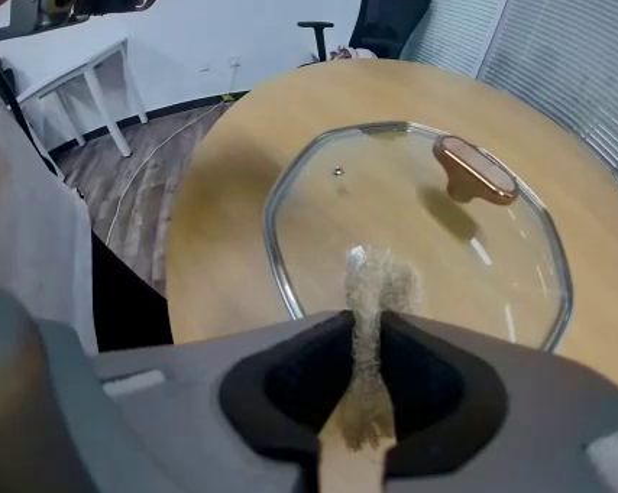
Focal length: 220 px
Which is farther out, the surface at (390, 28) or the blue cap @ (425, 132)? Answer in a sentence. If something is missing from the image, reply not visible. not visible
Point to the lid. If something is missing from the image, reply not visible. (485, 253)
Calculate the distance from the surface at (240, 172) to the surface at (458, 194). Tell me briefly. Approximately 20.6 cm.
